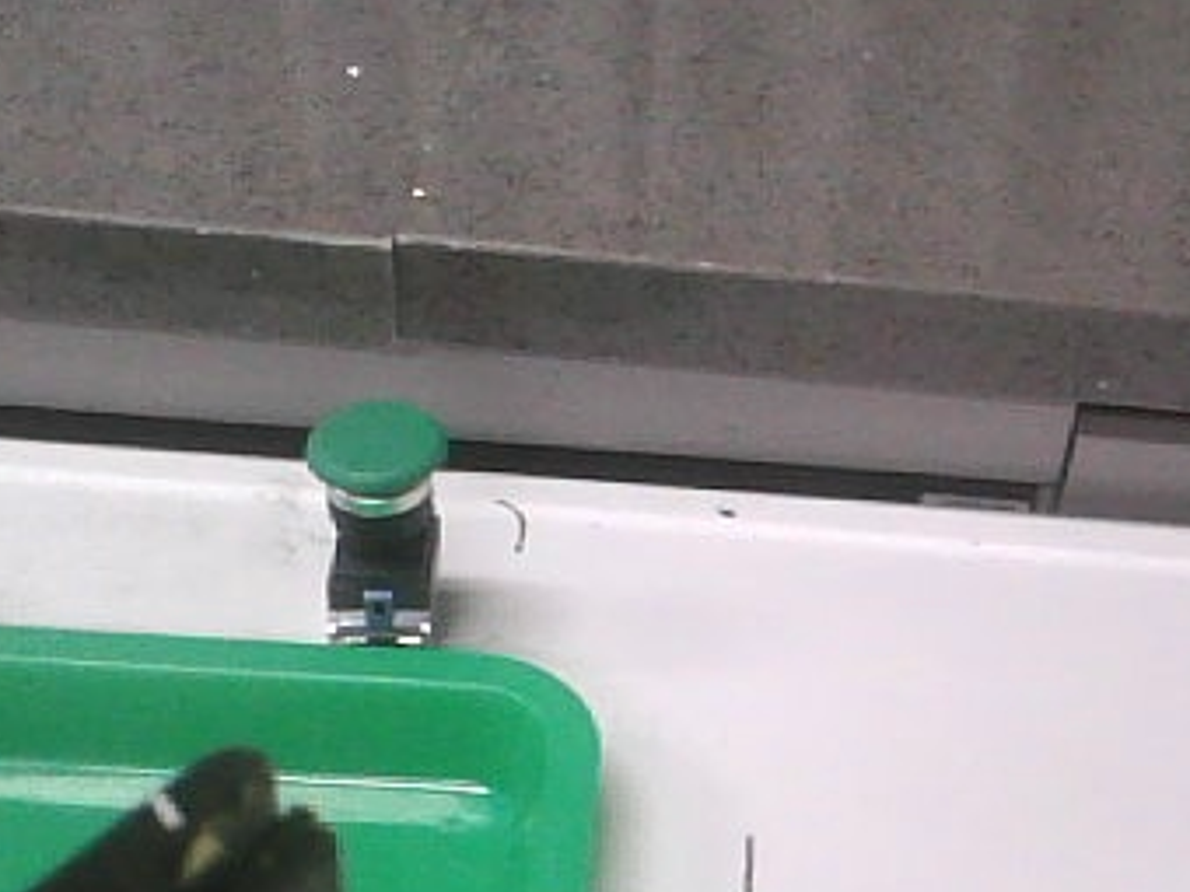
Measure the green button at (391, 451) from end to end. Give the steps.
Actual span ~ 3.7 cm
Endpoints: (309, 451), (446, 451)
Apparent span = 446 - 309 = 137 px
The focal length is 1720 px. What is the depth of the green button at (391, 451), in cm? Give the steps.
Distance = focal length * actual span / apparent span = 1720 * 3.7 / 137 = 46.5 cm
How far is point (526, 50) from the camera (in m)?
0.65
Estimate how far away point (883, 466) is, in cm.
60.5
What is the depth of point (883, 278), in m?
0.55
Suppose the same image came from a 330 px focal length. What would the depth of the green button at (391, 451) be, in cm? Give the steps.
Distance = focal length * actual span / apparent span = 330 * 3.7 / 137 = 8.9 cm
